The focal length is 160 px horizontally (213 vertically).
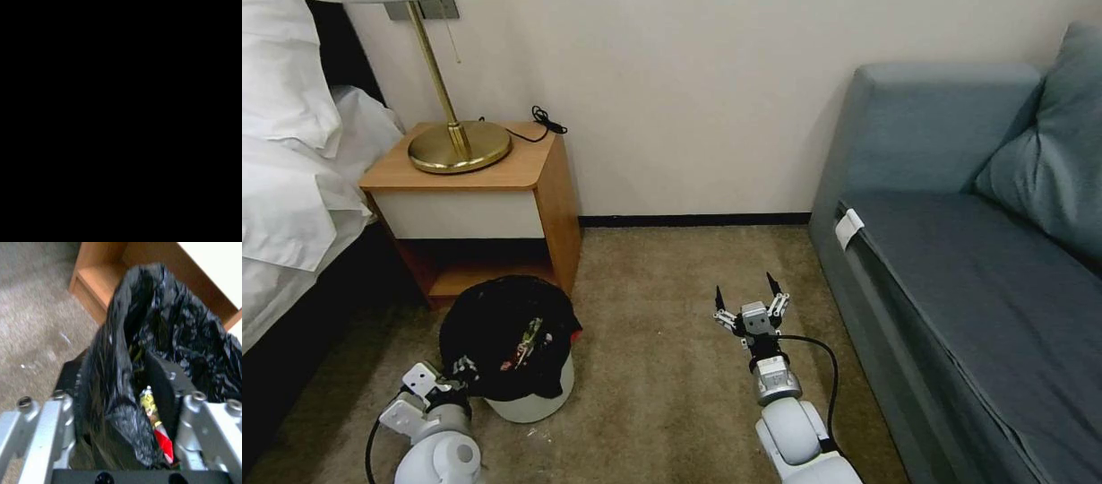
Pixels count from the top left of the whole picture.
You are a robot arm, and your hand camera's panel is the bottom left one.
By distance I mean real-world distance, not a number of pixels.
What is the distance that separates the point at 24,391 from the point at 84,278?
0.305 metres

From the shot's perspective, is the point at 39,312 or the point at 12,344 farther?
the point at 39,312

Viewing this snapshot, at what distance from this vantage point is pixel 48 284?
492 millimetres

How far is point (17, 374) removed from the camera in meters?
0.315

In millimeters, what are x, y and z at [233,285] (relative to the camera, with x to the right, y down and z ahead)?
(215, -112, 336)

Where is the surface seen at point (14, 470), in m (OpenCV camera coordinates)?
(-0.173, 0.132, 0.251)

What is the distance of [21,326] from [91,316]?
0.706ft

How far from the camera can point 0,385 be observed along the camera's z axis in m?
0.288

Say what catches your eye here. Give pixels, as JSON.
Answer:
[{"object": "yellow-and-red packet", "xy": [156, 423]}]

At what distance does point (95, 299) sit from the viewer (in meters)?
0.502

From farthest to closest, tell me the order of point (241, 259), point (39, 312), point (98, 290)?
point (98, 290) → point (39, 312) → point (241, 259)

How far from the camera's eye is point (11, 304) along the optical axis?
0.388m

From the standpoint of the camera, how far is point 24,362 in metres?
0.335

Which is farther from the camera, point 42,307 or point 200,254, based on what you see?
point 42,307

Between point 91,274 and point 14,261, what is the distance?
228 millimetres

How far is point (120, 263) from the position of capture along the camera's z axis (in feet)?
2.216

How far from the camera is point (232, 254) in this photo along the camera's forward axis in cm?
31.9
